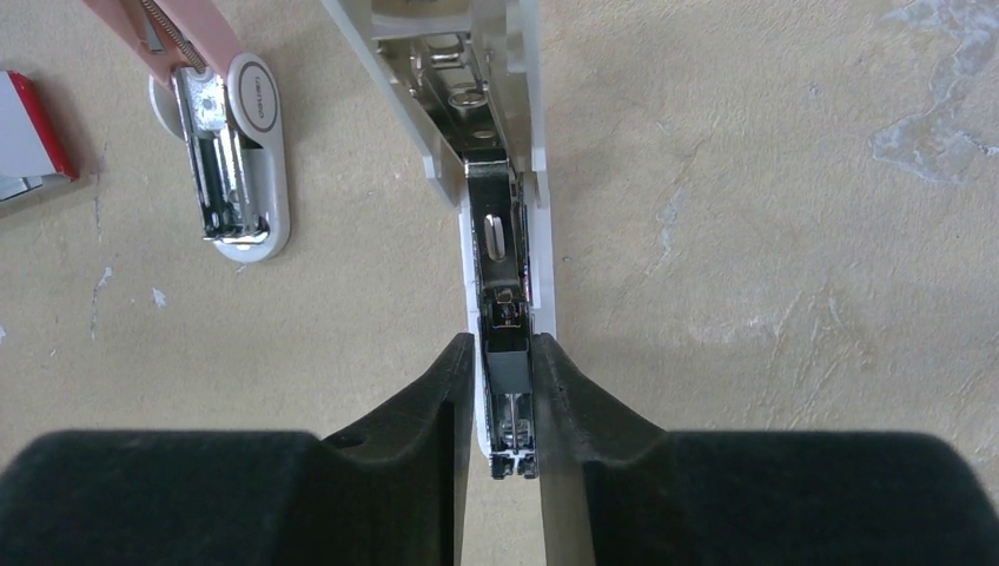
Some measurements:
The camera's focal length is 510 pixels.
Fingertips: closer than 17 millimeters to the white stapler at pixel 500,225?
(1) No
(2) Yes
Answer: 1
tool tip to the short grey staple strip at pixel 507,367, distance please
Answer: 0.7 centimeters
